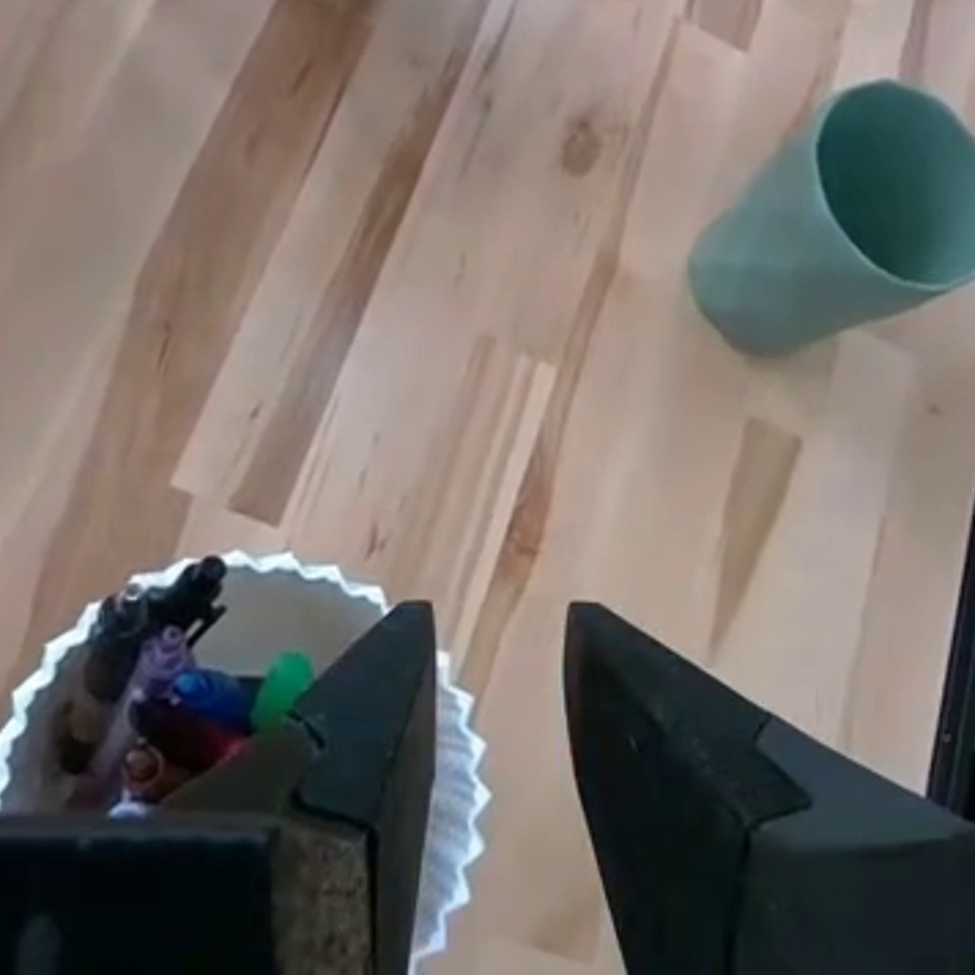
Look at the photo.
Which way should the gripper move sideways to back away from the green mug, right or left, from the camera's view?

Left

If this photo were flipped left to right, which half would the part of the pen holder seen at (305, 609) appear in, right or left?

Right

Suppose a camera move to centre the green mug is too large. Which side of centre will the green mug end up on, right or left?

Left

